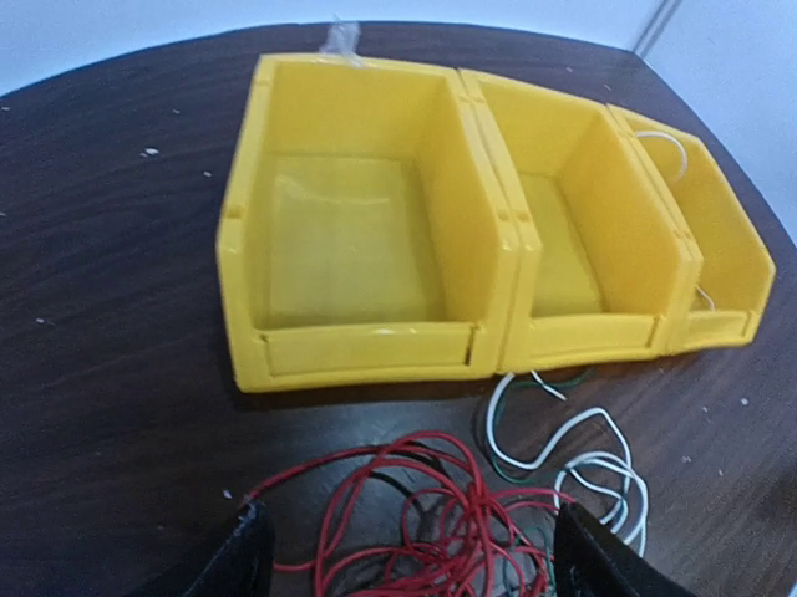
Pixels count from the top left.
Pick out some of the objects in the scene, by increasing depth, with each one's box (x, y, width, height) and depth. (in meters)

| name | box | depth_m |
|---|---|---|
| clear plastic piece | [319, 20, 46, 46] | 0.200 |
| red cable | [247, 432, 326, 165] | 0.206 |
| dark green wire | [487, 368, 106, 118] | 0.208 |
| yellow plastic bin | [217, 55, 302, 337] | 0.253 |
| yellow plastic bin | [462, 71, 239, 301] | 0.269 |
| yellow plastic bin | [610, 107, 165, 246] | 0.274 |

